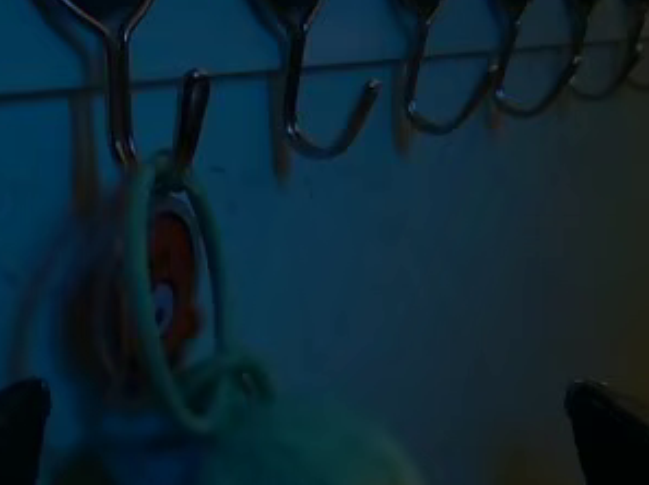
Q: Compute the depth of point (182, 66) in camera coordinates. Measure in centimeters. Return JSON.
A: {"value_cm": 13.6}
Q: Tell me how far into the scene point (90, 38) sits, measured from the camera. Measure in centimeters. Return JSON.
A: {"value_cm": 12.2}
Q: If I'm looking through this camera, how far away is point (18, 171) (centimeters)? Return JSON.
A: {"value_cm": 11.6}
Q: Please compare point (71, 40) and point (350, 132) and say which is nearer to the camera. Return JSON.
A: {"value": "point (71, 40)"}
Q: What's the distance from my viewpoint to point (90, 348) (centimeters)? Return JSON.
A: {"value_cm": 12.7}
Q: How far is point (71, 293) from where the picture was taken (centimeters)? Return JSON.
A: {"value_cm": 12.4}
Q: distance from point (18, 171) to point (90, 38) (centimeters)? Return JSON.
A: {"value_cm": 2.1}
